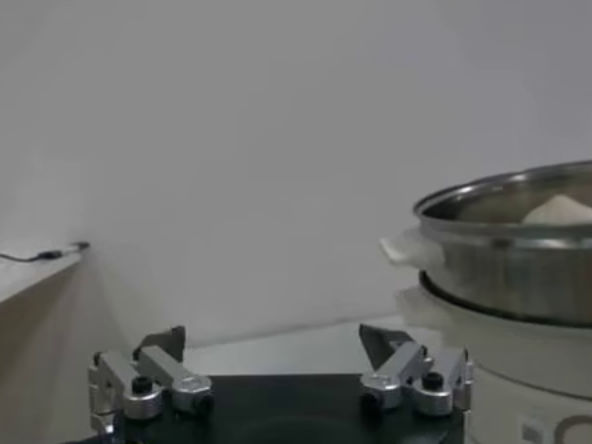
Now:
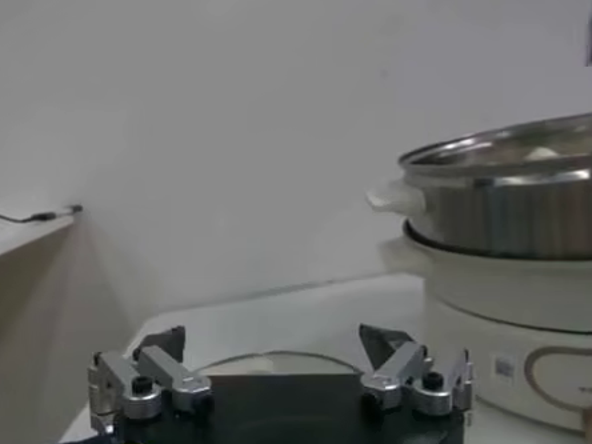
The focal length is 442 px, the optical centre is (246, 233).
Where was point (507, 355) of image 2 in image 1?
[535, 421]
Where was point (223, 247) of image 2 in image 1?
[230, 284]
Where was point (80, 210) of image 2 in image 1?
[87, 246]
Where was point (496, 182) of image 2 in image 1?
[518, 243]
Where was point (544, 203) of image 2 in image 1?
[571, 268]
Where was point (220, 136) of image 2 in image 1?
[228, 174]
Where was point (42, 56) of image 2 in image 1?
[50, 95]
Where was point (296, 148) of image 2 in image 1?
[304, 186]
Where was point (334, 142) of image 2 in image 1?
[342, 179]
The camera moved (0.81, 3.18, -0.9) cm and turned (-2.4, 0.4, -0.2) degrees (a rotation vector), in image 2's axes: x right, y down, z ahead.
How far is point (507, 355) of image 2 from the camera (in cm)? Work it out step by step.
Match in image 1: (535, 421)
Lens distortion: small
Without the rotation = (535, 421) rotated by (2.4, -0.4, 0.2) degrees = (525, 400)
Parallax in y = 400 - 355 = 45 px
Pixels from centre = 400 - 233 = 167 px
Depth = (focal length · move down - pixels from centre · move ahead) / parallax = (442 · 3.18 - 167 · (-0.9)) / 45 = (1405.56 - (-150.3)) / 45 = 1555.86 / 45 = 34.6 cm
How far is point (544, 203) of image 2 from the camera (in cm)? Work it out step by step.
Match in image 1: (571, 268)
Lens distortion: small
Without the rotation = (571, 268) rotated by (2.4, -0.4, 0.2) degrees = (565, 250)
Parallax in y = 250 - 203 = 47 px
Pixels from centre = 250 - 233 = 17 px
Depth = (focal length · move down - pixels from centre · move ahead) / parallax = (442 · 3.18 - 17 · (-0.9)) / 47 = (1405.56 - (-15.3)) / 47 = 1420.86 / 47 = 30.2 cm
